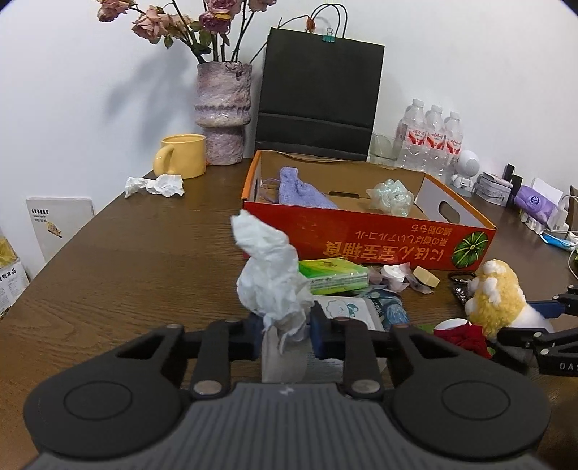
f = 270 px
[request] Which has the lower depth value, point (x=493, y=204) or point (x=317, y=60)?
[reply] point (x=317, y=60)
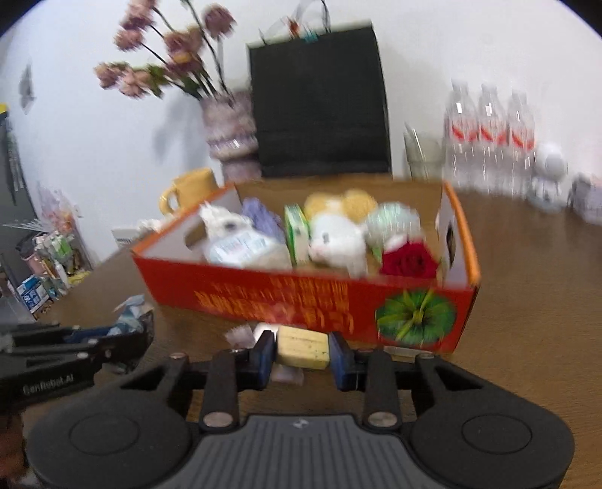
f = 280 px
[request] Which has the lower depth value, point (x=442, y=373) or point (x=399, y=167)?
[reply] point (x=442, y=373)
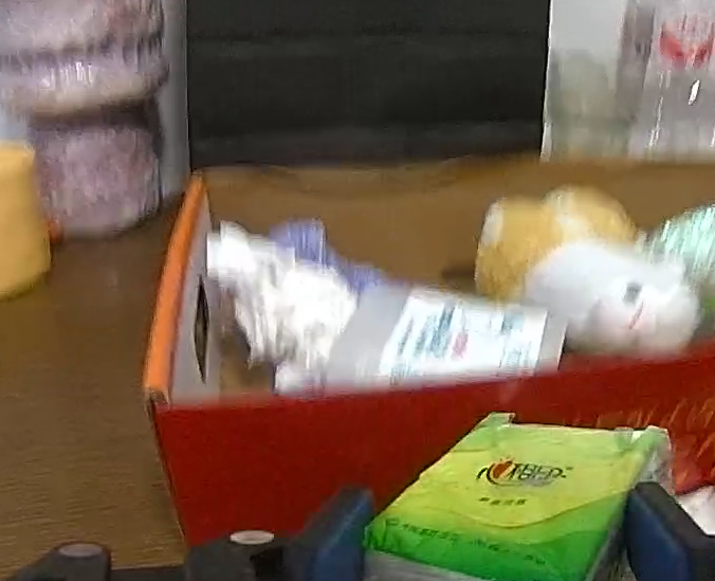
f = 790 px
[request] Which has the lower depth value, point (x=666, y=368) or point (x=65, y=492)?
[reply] point (x=666, y=368)
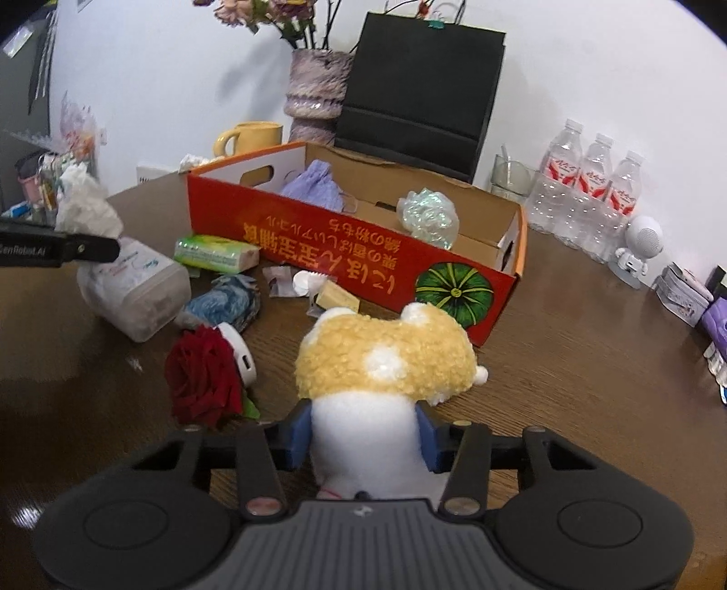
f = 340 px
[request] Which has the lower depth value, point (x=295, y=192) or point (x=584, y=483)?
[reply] point (x=584, y=483)
